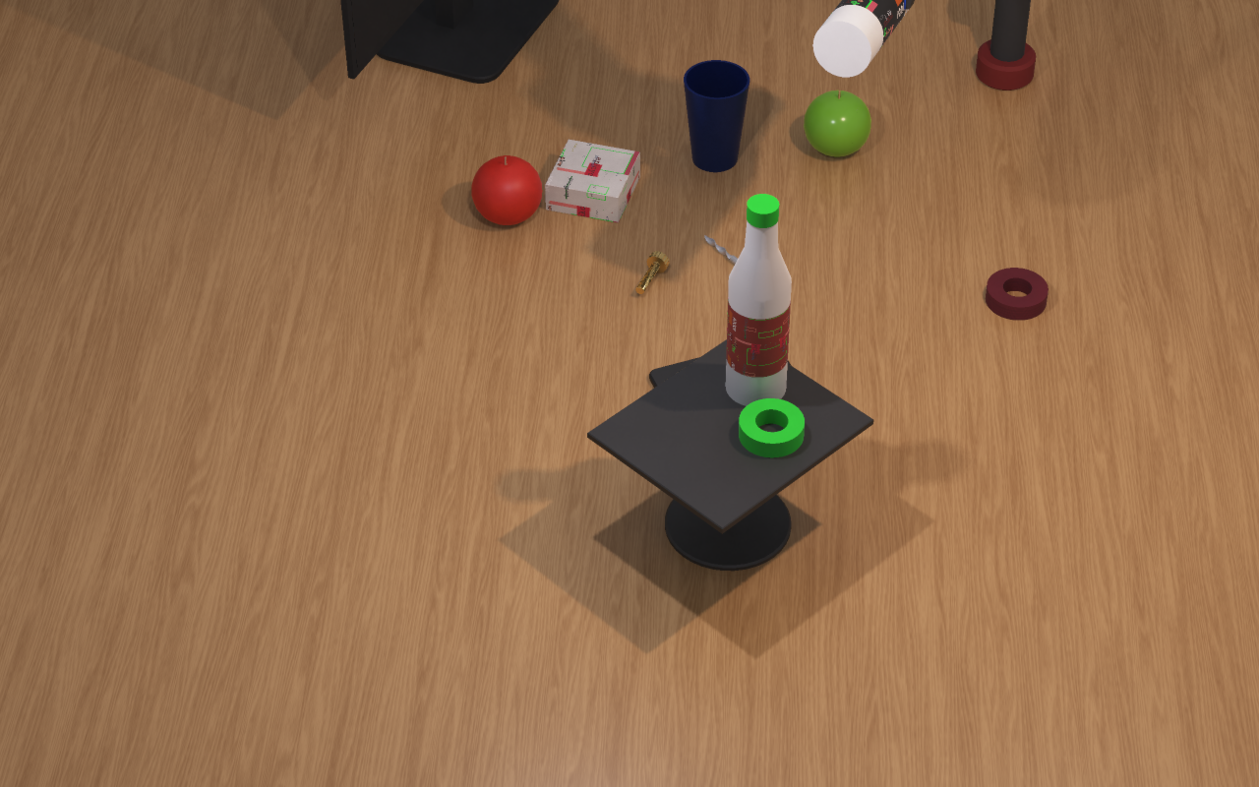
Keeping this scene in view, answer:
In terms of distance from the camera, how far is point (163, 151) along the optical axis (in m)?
3.04

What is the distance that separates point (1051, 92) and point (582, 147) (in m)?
0.59

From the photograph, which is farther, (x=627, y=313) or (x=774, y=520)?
(x=627, y=313)

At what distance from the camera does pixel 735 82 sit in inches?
117.39

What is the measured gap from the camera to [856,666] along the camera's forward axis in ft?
8.03

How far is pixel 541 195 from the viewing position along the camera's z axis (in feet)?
9.58

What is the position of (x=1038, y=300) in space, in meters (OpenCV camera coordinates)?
(0.449, -0.102, 2.808)

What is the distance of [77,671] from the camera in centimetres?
244.6

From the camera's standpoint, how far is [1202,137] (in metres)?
3.05

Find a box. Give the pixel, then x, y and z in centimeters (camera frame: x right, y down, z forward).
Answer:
(592, 181), at (-4.2, -24.3, 293.4)

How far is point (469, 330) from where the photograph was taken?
110.42 inches

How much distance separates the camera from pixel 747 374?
2.48 m

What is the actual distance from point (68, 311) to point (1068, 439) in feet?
3.61

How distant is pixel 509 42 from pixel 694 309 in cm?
54.3

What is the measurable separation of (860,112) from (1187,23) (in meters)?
0.52

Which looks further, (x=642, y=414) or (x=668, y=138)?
(x=668, y=138)

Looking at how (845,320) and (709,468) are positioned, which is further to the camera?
(845,320)

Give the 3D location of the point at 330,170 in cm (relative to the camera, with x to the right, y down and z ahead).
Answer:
(-35.2, -26.3, 301.4)
